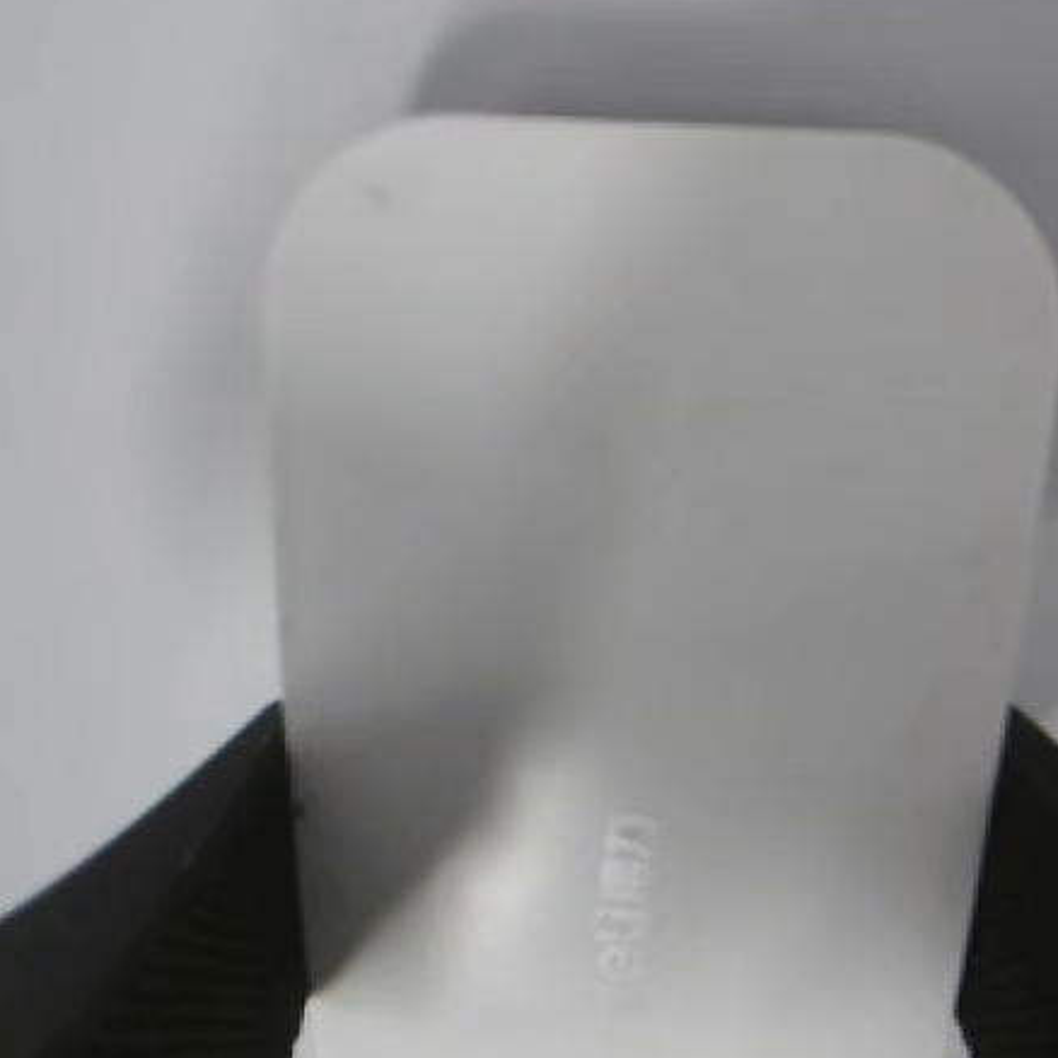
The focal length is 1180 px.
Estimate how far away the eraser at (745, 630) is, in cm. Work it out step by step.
Real size ≈ 6.3 cm
Edges: (283, 630), (1020, 630)
Size in the image = 1020 - 283 = 737 px
Depth = focal length × real size / size in the image = 1180 × 6.3 / 737 = 10.1 cm
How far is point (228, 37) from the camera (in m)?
0.12
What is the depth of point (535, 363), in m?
0.09
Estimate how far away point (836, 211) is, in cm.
9.1
